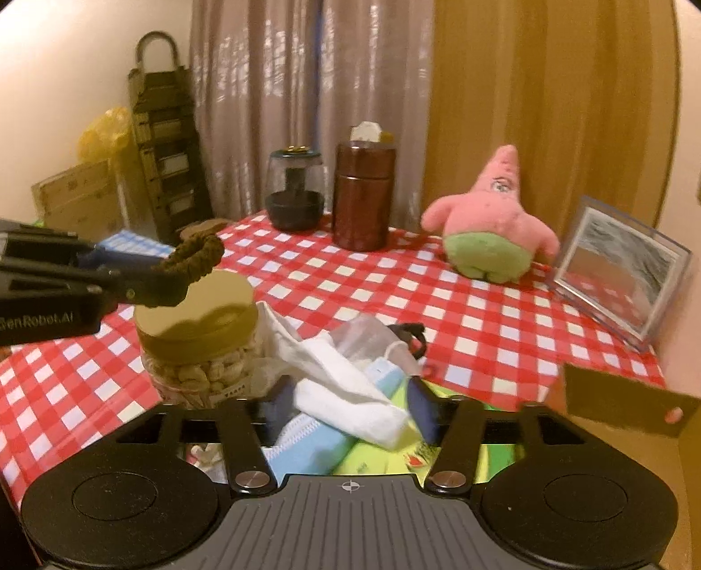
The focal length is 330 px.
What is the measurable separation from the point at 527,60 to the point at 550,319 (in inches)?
18.49

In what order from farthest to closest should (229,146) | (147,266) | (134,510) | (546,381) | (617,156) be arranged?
(229,146) → (617,156) → (546,381) → (147,266) → (134,510)

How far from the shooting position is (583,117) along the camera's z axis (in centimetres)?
44.9

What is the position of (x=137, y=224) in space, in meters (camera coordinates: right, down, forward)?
(-1.363, -0.403, 1.816)

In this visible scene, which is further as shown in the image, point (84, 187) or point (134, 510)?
point (84, 187)

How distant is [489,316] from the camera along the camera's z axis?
44.7 cm

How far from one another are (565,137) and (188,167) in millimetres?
2367

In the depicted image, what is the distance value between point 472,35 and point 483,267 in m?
0.450

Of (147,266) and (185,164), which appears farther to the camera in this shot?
(185,164)

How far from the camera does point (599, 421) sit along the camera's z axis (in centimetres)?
26.5

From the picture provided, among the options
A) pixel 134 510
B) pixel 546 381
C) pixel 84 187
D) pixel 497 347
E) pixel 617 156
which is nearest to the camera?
pixel 134 510

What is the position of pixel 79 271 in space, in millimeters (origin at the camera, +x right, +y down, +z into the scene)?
(-113, -7, 106)

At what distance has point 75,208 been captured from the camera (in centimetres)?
118.1

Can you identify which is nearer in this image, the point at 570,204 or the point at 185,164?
the point at 570,204

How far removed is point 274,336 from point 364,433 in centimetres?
10.2

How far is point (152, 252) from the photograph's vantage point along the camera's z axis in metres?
1.234

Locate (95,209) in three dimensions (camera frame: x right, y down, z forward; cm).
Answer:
(-128.7, -40.1, 130.1)

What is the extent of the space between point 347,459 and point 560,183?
0.613m

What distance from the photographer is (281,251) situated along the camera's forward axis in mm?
604

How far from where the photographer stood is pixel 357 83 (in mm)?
1429

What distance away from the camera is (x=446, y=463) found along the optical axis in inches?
2.36

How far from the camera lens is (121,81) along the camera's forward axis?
1478 millimetres

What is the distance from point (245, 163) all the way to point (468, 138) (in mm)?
1681
